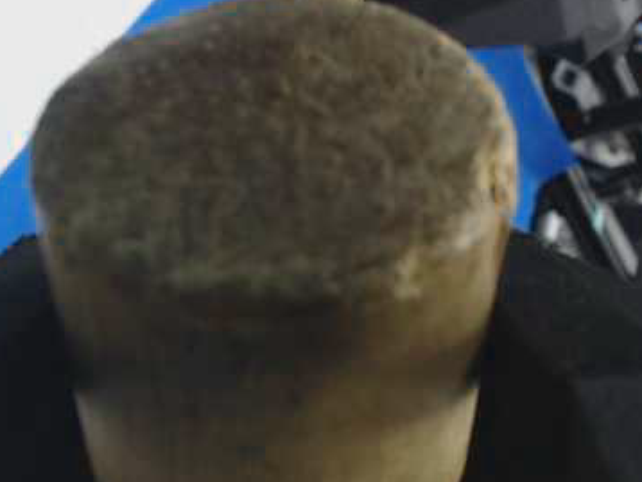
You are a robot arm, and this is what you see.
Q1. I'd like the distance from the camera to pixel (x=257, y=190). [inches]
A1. About 3.4 in from the camera.

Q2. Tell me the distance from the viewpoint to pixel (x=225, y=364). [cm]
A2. Maybe 8.6 cm.

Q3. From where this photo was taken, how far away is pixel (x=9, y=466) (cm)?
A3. 11.0 cm.

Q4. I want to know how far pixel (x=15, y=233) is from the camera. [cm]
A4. Depth: 37.5 cm.

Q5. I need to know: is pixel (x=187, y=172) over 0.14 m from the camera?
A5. No

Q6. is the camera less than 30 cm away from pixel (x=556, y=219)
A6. No

